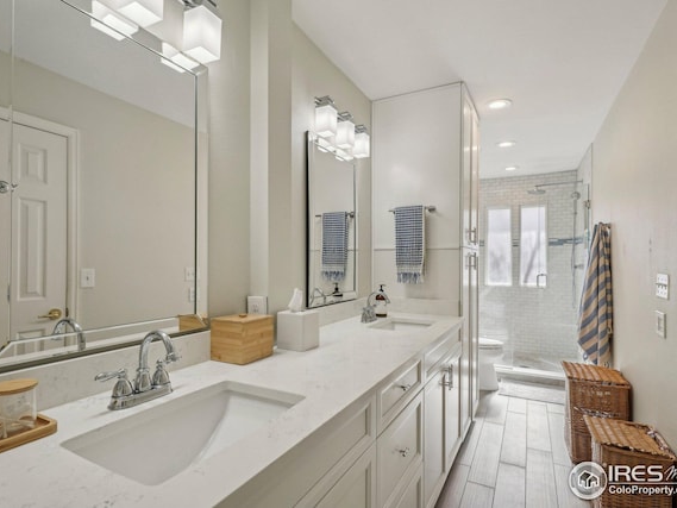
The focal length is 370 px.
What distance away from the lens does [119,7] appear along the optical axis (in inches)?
45.1

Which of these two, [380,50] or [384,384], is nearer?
[384,384]

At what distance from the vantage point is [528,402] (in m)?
3.62

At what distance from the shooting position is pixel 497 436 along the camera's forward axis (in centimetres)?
292

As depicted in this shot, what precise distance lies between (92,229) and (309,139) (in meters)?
1.32

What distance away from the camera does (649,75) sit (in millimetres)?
2058

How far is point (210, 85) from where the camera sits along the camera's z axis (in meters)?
1.46

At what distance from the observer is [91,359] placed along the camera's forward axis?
1.04m

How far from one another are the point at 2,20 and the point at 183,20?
601 mm

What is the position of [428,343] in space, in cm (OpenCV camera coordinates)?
(43, 43, 176)

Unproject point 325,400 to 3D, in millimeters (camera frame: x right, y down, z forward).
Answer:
(-37, 407, 1024)

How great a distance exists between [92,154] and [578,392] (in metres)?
2.95

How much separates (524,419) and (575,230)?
2.83 metres

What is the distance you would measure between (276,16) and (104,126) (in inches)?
39.4

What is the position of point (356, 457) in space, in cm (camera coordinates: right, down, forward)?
(5, 59, 108)

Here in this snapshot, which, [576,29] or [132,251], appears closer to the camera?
[132,251]

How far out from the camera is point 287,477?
785 millimetres

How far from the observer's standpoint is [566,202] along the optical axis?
5.06 meters

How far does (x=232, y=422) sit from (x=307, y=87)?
178 centimetres

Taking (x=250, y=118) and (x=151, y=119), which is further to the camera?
(x=250, y=118)

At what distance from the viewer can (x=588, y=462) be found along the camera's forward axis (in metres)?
2.41

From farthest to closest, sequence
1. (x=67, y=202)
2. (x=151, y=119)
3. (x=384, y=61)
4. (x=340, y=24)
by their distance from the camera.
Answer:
(x=384, y=61) → (x=340, y=24) → (x=151, y=119) → (x=67, y=202)

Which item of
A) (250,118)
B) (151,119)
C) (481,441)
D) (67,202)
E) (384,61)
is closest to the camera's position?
(67,202)
